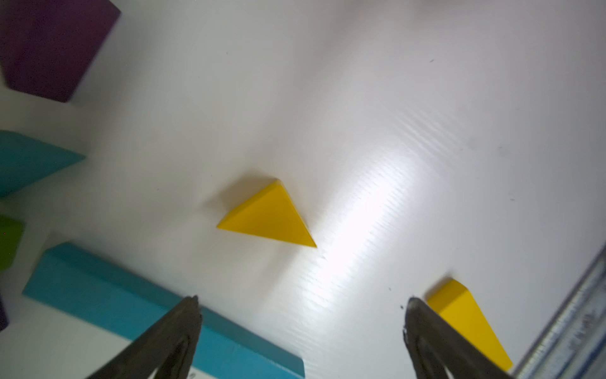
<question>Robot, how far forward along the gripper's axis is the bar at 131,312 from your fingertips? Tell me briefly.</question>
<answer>1 inch from the fingertips.</answer>
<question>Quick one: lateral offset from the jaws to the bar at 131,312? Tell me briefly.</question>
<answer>Just about 4 inches left.</answer>
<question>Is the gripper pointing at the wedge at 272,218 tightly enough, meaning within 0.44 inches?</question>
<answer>no</answer>
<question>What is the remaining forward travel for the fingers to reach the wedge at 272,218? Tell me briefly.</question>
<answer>Still 2 inches.</answer>
